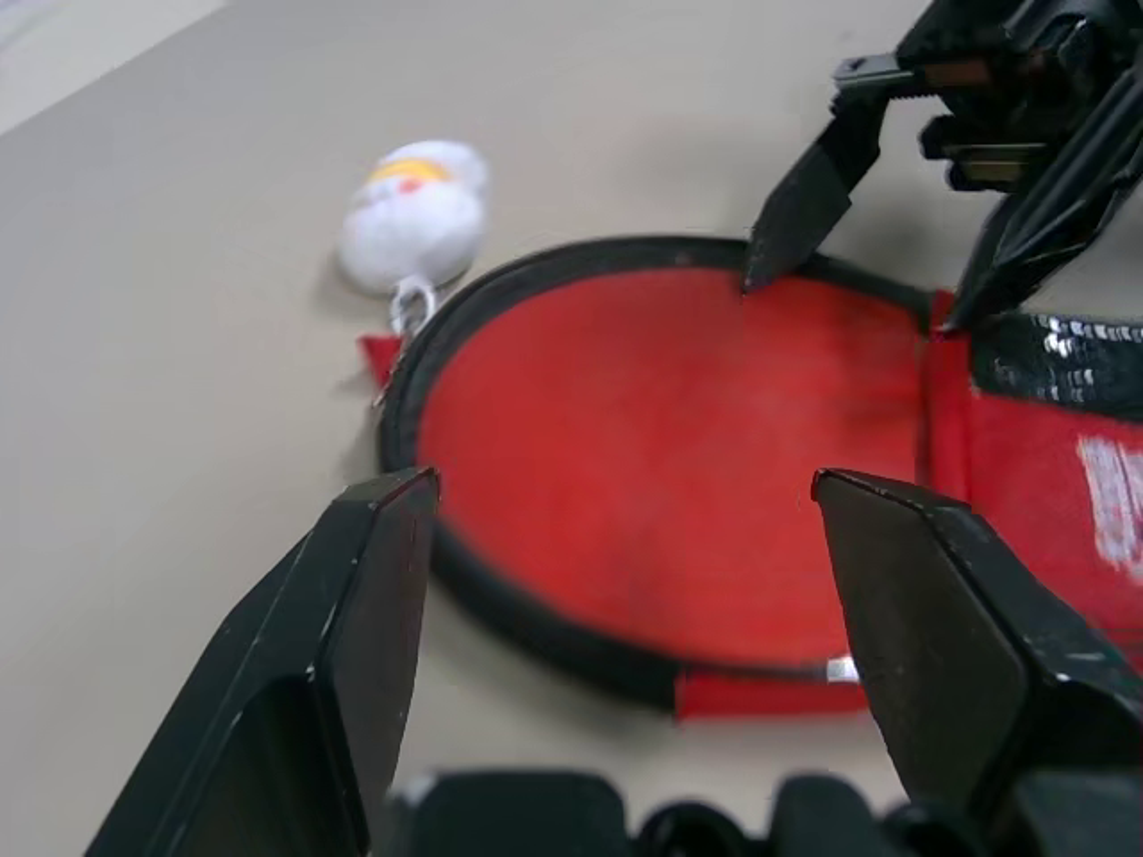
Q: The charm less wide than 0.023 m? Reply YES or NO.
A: NO.
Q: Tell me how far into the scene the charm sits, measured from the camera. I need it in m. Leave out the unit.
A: 0.251
